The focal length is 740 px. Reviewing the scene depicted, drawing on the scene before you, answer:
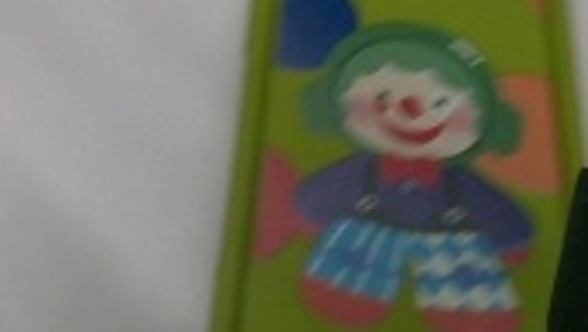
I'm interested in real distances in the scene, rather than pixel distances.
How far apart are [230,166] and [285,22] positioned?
0.042 metres

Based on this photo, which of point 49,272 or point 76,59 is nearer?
point 49,272

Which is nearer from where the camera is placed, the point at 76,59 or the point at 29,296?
the point at 29,296

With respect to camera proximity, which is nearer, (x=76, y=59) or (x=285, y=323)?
(x=285, y=323)

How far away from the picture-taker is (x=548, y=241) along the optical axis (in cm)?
17.0

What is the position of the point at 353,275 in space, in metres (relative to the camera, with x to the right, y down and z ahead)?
(0.011, 0.022, 0.161)

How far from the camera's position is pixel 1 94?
183mm

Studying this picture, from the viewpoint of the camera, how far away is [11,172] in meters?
0.173

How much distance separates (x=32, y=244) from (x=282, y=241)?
58 millimetres

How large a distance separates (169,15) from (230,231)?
0.225 ft

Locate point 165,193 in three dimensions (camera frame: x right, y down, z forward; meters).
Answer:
(-0.030, 0.007, 0.175)

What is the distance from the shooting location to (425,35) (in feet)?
0.617

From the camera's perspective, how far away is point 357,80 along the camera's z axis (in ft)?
0.593

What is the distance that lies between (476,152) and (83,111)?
0.304ft

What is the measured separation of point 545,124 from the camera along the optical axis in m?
0.181

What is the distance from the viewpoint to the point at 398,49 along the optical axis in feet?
0.609

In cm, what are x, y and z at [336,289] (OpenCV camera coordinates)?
(0.8, 2.5, 15.9)

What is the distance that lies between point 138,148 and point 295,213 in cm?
4.3

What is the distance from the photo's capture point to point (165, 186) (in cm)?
17.6

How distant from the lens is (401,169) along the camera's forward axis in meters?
0.172

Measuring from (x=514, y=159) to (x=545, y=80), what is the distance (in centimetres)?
2.3
